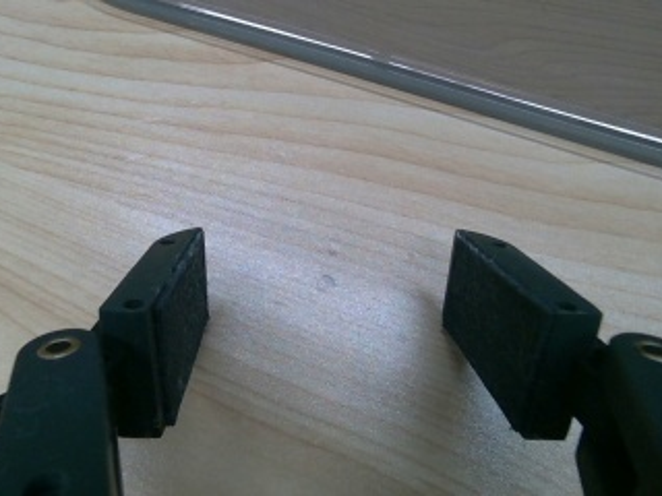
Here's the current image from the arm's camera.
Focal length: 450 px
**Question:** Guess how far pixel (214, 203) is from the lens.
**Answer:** about 12.0 cm

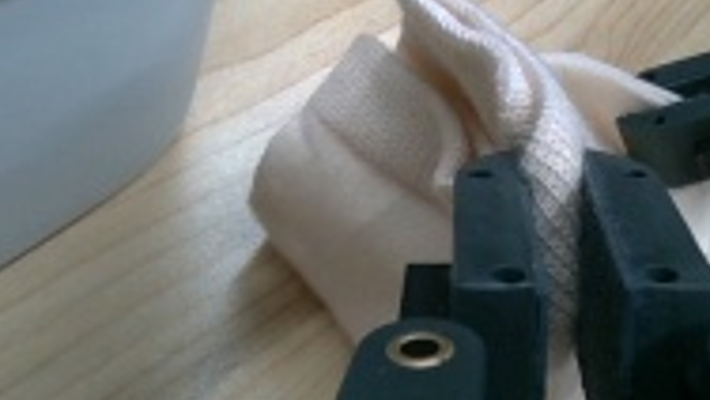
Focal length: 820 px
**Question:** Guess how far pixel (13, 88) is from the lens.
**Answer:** about 12.1 cm

